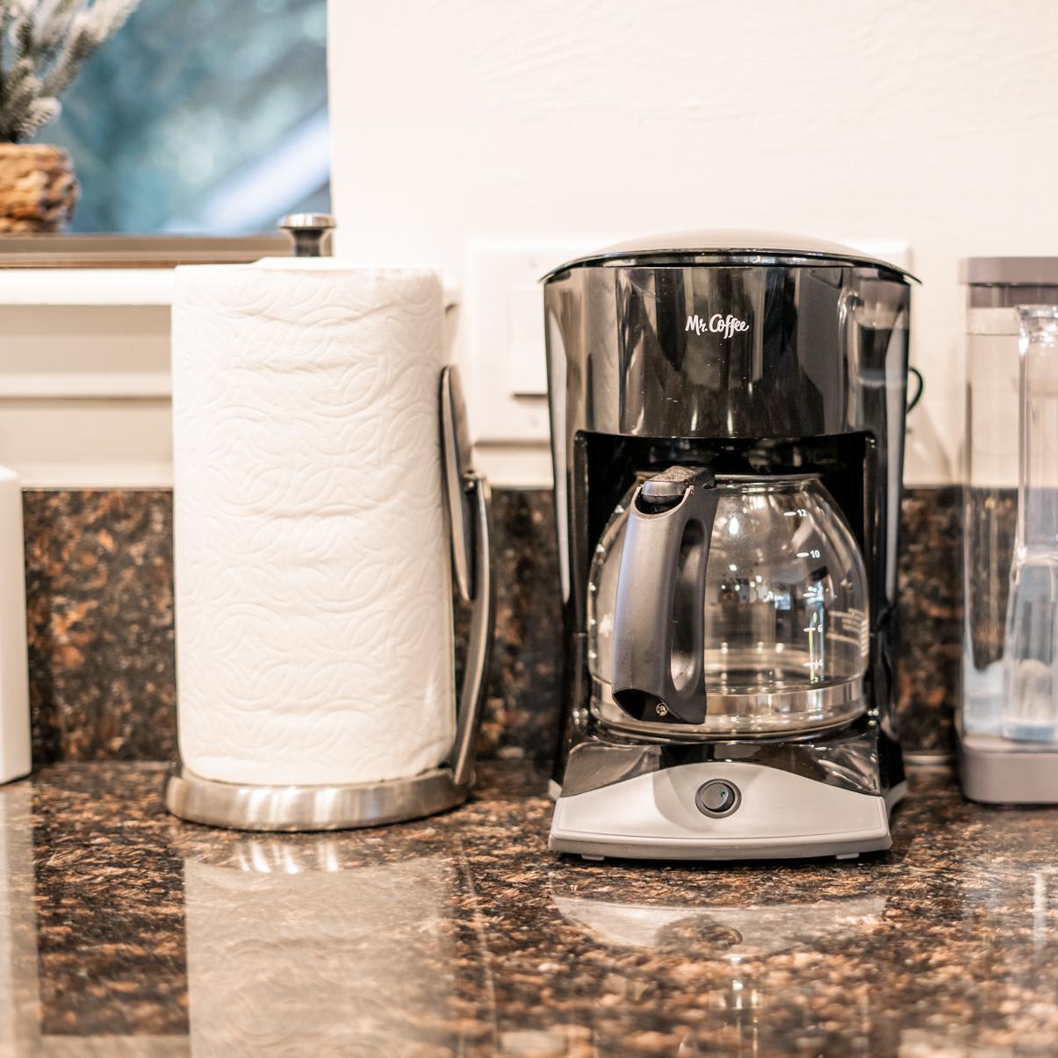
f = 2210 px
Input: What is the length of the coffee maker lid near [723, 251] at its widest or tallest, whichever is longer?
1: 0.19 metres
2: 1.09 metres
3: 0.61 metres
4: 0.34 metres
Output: 1
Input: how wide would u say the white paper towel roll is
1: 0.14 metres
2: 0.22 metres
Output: 1
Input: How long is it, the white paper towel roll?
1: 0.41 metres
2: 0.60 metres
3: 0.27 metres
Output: 3
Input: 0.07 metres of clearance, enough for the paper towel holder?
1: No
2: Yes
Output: 1
